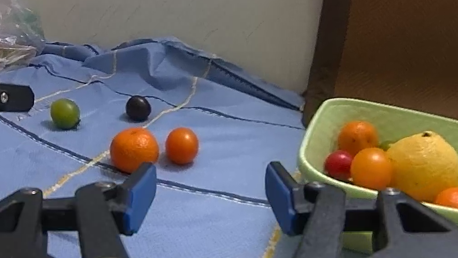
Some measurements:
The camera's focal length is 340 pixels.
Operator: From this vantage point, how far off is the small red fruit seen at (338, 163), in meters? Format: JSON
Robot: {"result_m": 0.253}
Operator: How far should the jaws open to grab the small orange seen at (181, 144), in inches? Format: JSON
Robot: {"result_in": 1.1}
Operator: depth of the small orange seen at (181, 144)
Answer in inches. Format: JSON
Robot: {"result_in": 10.8}
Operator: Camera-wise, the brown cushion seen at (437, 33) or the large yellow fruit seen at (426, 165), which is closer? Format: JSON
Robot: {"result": "large yellow fruit"}
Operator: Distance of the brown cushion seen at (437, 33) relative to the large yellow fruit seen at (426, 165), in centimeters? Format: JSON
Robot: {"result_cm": 29.3}
